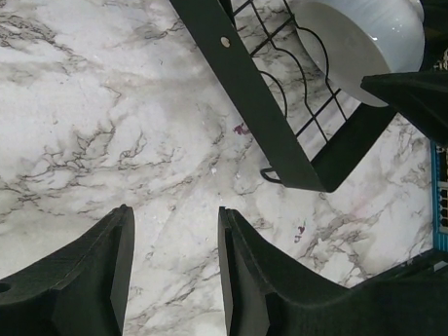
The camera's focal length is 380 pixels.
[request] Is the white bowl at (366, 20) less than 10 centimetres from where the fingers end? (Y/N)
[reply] N
